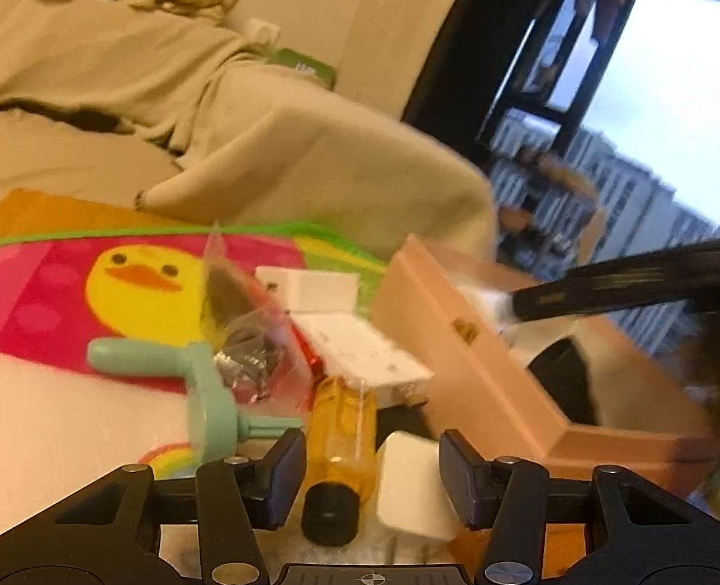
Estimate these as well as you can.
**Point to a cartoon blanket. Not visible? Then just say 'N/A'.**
[29, 303]

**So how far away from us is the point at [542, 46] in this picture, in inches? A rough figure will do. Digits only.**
102

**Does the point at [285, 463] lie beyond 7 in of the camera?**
No

